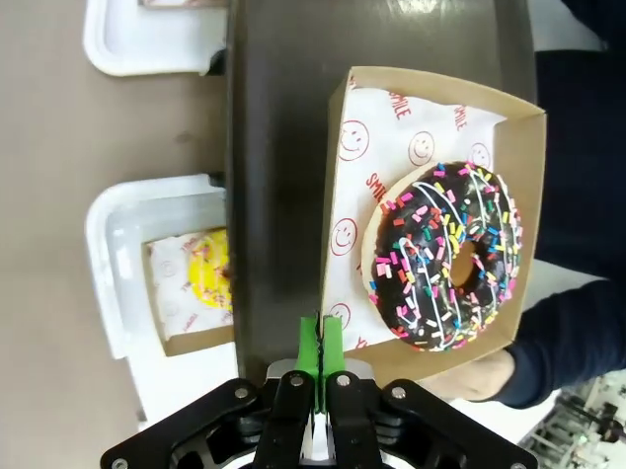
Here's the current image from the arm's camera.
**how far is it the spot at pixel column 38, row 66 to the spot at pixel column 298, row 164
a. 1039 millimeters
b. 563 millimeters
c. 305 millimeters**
c.

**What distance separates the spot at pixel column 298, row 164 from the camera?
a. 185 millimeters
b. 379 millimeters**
a.

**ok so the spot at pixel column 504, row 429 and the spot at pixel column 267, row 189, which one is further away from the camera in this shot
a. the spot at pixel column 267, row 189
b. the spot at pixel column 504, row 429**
b.

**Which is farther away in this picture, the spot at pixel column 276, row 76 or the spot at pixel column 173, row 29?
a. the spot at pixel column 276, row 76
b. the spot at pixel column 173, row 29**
b.

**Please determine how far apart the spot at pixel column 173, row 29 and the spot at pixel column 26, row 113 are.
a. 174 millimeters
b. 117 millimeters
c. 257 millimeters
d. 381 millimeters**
a.

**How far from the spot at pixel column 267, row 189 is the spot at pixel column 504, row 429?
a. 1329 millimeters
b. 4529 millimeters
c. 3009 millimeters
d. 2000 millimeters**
a.

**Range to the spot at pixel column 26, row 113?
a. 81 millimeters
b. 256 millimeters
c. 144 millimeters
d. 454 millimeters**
b.

